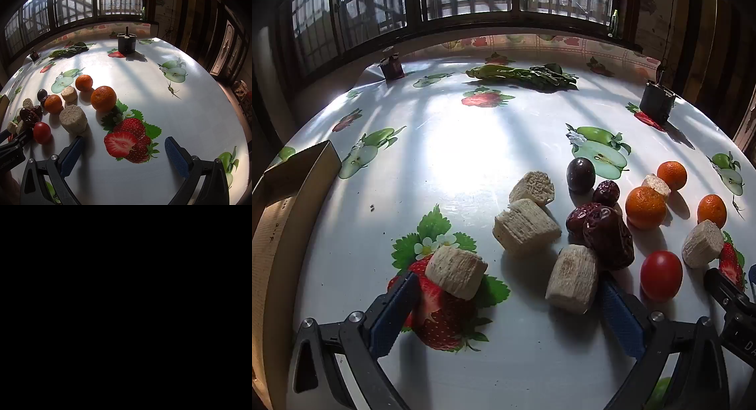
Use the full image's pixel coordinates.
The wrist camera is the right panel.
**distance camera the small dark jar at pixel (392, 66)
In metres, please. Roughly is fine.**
0.40m

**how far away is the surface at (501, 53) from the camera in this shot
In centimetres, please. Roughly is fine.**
43cm

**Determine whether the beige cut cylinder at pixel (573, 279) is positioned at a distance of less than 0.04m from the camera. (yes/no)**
No

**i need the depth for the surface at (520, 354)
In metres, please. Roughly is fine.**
0.08m

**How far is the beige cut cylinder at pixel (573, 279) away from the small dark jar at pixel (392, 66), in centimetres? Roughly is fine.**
61cm

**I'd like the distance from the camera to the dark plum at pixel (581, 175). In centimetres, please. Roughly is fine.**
14cm

